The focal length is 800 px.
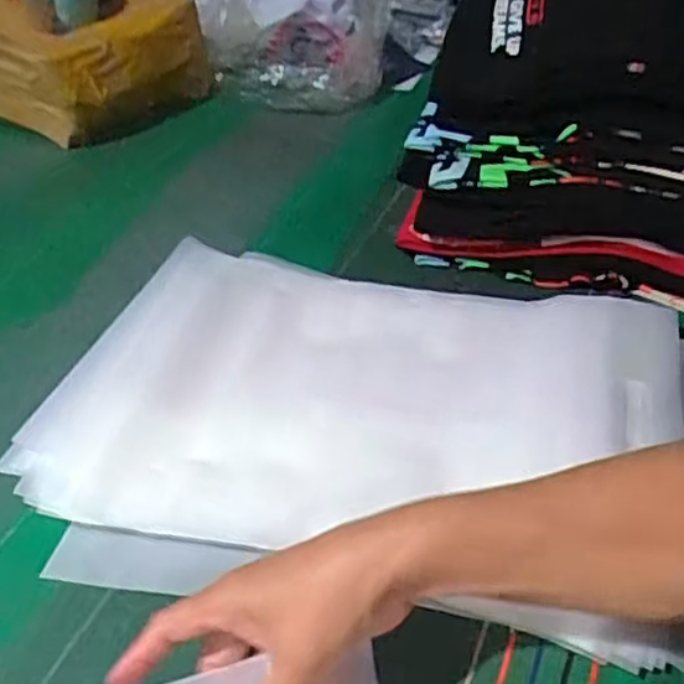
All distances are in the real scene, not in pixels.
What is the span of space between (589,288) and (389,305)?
0.18 metres

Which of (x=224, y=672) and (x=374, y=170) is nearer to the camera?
(x=224, y=672)

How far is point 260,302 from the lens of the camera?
65.3 centimetres

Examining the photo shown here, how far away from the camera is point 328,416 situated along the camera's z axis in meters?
0.56

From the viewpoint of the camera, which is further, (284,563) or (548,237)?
(548,237)

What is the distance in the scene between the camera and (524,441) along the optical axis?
1.694ft

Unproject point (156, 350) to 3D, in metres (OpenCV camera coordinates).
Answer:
(-0.135, 0.007, 0.608)

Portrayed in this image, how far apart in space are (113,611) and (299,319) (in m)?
0.26

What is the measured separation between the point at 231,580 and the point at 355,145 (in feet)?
2.45

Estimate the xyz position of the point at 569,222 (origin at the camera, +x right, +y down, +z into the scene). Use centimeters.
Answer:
(18.1, -9.5, 62.8)

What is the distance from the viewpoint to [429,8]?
1252mm

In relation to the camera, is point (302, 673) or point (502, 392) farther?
point (502, 392)

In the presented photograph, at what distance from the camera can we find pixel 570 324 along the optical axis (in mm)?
580

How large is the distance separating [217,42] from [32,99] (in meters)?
0.27

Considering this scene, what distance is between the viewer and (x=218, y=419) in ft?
1.83

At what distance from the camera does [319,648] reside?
1.166 feet

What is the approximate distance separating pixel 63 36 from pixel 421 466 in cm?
67.8

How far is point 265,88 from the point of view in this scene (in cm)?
97.9

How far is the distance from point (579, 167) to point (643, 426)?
21.4cm

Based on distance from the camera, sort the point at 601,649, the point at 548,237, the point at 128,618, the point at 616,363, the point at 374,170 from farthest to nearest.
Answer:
1. the point at 374,170
2. the point at 548,237
3. the point at 616,363
4. the point at 128,618
5. the point at 601,649

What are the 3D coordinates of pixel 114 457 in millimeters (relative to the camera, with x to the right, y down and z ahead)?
(-145, 75, 527)

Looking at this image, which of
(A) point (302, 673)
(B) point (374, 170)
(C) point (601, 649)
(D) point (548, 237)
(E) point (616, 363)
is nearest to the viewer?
(A) point (302, 673)

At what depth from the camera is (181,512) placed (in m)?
0.50
